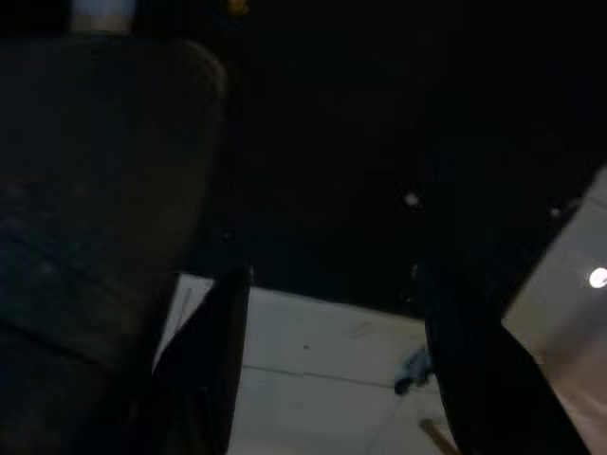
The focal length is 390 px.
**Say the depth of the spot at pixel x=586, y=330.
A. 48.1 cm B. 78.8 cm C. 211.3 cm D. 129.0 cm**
B

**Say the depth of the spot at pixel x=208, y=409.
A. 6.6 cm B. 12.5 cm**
A

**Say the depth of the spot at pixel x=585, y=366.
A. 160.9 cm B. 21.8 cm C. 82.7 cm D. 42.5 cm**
C

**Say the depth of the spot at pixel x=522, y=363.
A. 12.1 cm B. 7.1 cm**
B

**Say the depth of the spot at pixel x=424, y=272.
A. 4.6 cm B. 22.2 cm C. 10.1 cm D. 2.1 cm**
C

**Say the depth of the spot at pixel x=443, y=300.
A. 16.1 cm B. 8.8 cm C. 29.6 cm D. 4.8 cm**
B

